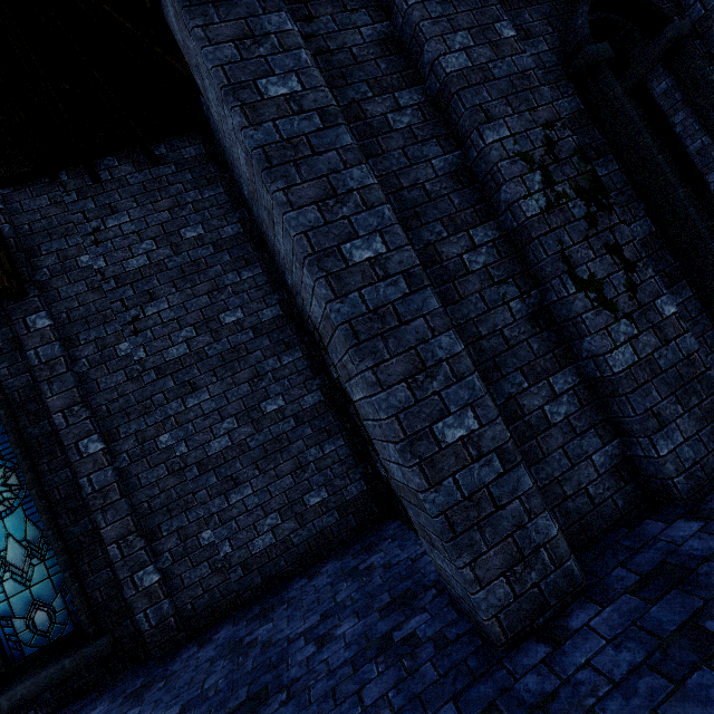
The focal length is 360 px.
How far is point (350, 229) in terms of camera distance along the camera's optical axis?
2.72 metres

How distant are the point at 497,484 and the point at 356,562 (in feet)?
9.39

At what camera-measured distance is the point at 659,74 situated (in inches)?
162

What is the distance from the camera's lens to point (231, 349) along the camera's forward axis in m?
5.59

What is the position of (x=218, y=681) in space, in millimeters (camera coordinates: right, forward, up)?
(-1394, 3584, -3254)

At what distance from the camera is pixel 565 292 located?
3.02 meters

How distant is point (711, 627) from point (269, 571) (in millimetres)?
4797

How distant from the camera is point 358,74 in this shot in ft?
11.0

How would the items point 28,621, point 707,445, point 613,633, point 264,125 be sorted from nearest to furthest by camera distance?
point 613,633, point 264,125, point 707,445, point 28,621

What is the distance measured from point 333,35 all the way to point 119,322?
182 inches

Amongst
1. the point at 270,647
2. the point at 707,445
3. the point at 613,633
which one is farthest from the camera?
the point at 270,647

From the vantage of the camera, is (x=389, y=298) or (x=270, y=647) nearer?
(x=389, y=298)

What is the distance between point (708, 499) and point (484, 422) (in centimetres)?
194

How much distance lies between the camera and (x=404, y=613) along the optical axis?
3230mm

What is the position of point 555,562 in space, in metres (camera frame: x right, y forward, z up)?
(1.41, 2.55, -1.47)

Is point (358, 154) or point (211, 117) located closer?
point (358, 154)

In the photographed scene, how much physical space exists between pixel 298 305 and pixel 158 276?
224 centimetres

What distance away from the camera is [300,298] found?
16.8 ft

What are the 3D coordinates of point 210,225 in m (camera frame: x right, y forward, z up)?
(-2.42, 5.88, 2.16)

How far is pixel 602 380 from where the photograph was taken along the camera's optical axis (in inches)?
120

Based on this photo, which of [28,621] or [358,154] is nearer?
[358,154]

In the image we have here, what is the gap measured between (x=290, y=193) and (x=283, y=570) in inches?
198

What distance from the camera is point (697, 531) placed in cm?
256
